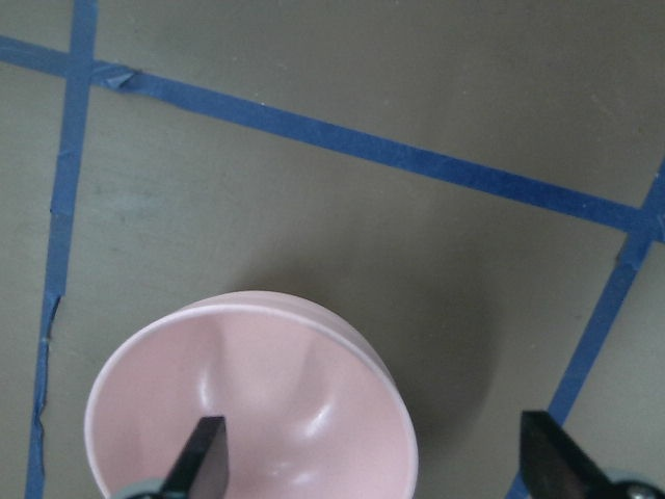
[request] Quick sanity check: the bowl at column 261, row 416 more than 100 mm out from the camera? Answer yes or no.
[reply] Yes
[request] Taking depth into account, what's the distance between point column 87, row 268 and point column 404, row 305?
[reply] 142 mm
